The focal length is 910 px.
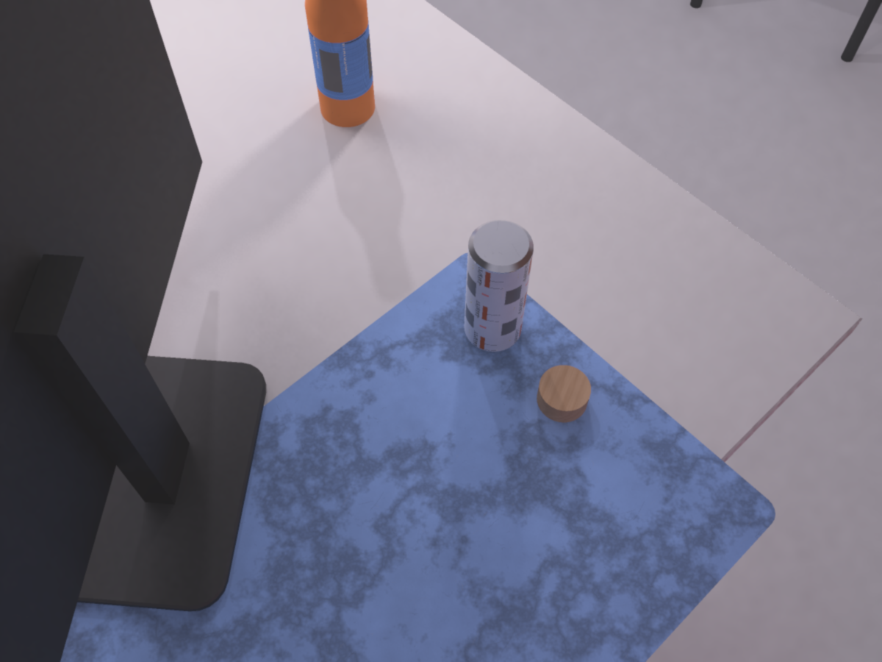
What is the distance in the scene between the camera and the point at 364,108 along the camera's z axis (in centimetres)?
96.4

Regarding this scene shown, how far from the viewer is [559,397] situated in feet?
2.567

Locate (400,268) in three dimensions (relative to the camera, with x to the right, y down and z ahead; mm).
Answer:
(-39, -60, 881)

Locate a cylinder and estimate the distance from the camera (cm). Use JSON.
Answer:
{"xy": [563, 393], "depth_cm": 78.4}

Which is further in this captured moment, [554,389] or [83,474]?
[554,389]

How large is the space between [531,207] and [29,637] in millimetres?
590

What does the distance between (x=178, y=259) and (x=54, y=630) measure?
0.394 meters

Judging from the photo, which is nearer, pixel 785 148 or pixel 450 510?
pixel 450 510

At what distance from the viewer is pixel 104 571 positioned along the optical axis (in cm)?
71.6

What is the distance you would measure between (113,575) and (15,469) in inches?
8.47

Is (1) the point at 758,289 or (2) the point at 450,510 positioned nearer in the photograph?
(2) the point at 450,510

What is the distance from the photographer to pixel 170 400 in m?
0.794

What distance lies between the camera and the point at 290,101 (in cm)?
99.7

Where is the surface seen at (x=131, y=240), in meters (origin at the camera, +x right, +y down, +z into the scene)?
(-0.233, -0.068, 0.682)

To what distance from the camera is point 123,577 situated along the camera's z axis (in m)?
0.714

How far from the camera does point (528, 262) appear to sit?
728mm

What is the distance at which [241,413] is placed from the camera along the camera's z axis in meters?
0.788

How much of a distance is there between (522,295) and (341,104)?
0.326 metres
